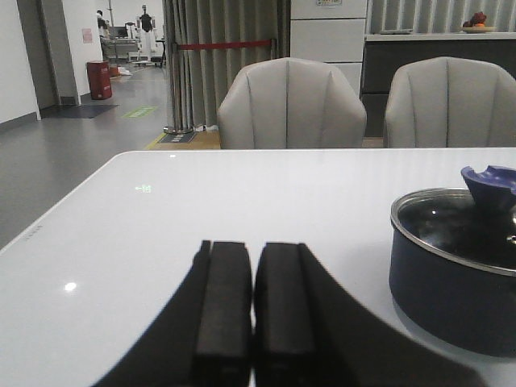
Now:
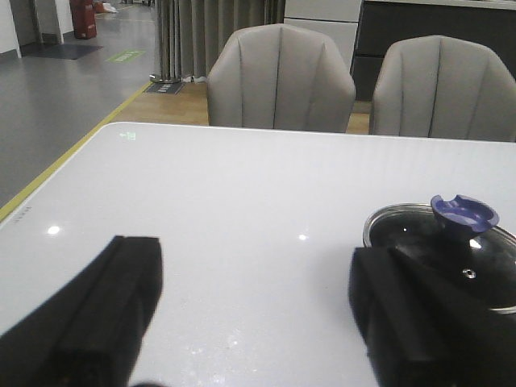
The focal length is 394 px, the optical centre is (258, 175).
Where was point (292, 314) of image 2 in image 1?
hidden
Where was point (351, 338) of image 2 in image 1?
hidden
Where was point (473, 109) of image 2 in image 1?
[489, 124]
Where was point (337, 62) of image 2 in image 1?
[345, 88]
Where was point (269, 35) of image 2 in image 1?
[276, 69]
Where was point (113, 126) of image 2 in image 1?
[126, 154]
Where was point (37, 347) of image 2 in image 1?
on the gripper
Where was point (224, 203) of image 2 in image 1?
[240, 213]
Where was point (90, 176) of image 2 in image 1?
[103, 196]
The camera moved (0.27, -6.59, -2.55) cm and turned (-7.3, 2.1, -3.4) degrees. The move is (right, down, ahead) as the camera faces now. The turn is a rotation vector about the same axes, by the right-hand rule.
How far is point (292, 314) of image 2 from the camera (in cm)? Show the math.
Match in image 1: hidden, so can't triangulate
Depth by eye ~ 43.9 cm
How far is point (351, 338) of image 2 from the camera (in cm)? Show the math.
Match in image 1: hidden, so can't triangulate
Depth by eye ~ 41.4 cm
